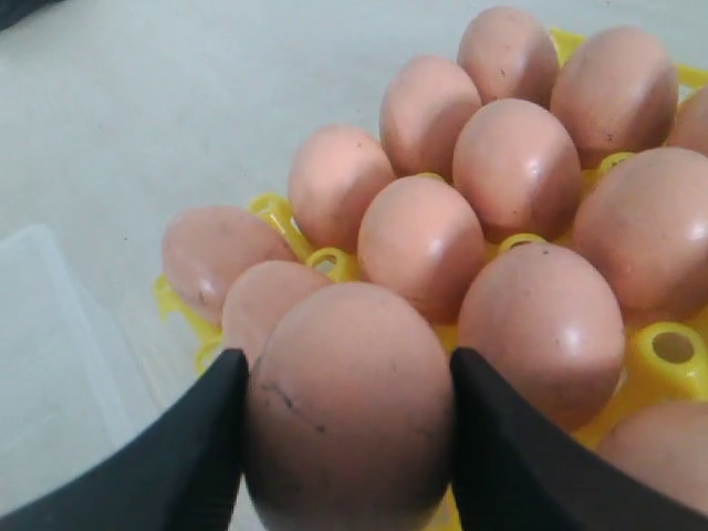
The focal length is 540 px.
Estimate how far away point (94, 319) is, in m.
0.279
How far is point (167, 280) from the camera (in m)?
0.202
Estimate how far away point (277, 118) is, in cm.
35.9
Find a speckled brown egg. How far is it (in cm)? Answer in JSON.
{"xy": [349, 422], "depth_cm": 8.7}
